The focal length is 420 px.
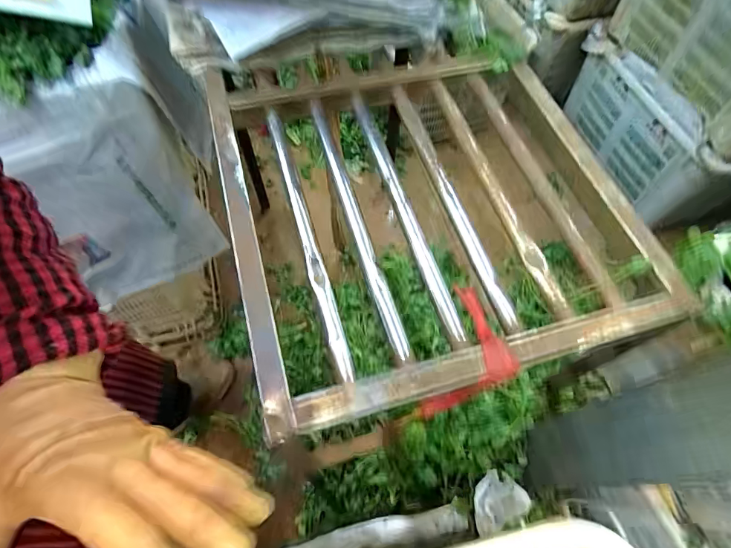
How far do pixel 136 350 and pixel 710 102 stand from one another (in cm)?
155.9

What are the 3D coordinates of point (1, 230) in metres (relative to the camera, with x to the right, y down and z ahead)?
(-0.239, -0.028, 0.278)

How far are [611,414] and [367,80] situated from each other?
527 mm

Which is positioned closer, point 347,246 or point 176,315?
point 176,315

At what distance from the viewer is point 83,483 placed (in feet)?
0.675

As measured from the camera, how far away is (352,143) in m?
1.484

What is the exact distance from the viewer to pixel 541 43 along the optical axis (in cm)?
161.8

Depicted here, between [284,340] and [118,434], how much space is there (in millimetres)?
1017

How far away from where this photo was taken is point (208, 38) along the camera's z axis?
0.559 metres

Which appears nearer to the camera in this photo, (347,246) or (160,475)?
(160,475)

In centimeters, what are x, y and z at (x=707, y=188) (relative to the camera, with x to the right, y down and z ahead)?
(101.1, -25.4, 125.3)

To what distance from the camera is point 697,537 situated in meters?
0.717

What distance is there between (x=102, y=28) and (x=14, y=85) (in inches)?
5.25

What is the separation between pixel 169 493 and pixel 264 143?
129.4 cm

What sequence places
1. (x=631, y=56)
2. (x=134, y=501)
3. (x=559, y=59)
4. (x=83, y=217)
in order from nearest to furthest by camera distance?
(x=134, y=501), (x=83, y=217), (x=631, y=56), (x=559, y=59)

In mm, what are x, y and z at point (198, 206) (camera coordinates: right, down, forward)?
(-335, -136, 851)

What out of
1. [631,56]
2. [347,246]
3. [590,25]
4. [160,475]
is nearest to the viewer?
[160,475]

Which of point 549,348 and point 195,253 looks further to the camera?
point 195,253

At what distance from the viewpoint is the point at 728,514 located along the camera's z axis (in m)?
0.644

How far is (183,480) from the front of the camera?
0.751ft

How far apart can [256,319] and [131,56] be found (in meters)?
0.780

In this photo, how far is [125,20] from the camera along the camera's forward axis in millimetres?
618

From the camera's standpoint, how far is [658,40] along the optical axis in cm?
128.9
